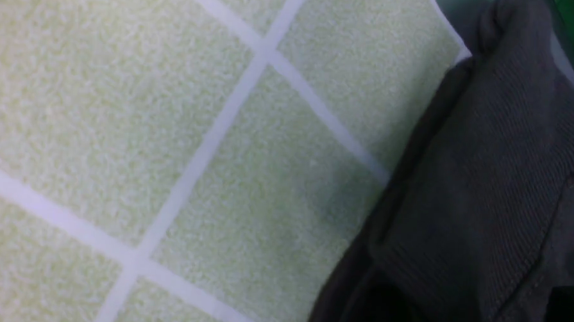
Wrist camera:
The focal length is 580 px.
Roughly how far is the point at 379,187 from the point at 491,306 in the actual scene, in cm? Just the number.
4
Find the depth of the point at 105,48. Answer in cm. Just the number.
8
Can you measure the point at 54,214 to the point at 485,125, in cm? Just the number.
9
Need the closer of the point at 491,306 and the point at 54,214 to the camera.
point at 54,214
